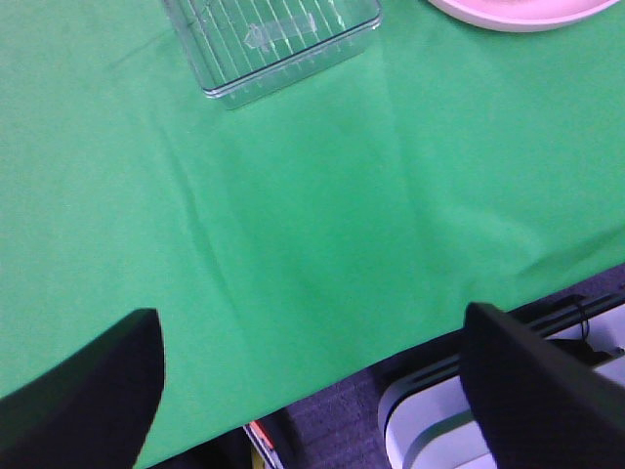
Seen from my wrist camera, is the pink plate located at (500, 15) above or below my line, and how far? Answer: 82 mm up relative to the gripper axis.
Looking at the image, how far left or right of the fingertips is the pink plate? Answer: 144 mm to the right to line up with the pink plate.
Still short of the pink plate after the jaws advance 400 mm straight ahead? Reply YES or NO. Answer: NO
